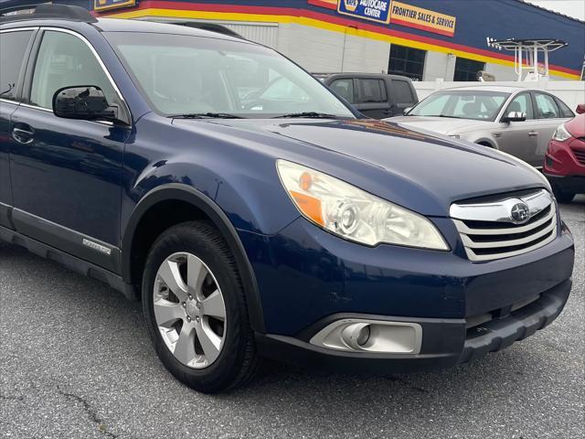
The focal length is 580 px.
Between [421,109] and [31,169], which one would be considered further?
[421,109]

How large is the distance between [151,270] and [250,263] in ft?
2.27

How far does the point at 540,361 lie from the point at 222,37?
2.78 metres

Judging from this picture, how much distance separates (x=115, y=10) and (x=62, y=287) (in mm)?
20524

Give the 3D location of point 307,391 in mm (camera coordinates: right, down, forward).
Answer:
(70, 801, 2688)

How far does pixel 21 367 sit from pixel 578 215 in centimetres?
651

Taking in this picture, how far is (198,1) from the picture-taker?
799 inches

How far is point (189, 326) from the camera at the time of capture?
258 centimetres

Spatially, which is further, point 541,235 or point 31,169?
point 31,169

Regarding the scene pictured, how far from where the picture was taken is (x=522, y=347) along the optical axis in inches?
129

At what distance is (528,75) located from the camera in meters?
20.4

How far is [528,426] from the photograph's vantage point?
2479 millimetres

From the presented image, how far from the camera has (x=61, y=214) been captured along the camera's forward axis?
10.5 feet

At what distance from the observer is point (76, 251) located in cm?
314

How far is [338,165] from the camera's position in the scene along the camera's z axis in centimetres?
230

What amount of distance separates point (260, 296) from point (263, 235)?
240 mm

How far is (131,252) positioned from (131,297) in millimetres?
275

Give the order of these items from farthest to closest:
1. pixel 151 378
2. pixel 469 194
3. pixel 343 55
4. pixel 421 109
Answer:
pixel 343 55 → pixel 421 109 → pixel 151 378 → pixel 469 194

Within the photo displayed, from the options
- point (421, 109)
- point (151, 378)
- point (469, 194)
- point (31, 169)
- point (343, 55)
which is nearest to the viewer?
point (469, 194)

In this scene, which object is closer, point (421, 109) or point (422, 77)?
point (421, 109)

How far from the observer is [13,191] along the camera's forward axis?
3602mm

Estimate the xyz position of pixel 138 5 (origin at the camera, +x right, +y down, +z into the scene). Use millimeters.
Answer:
(-5528, -7693, 20750)

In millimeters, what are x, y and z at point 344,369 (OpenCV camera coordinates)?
(196, 572, 2199)
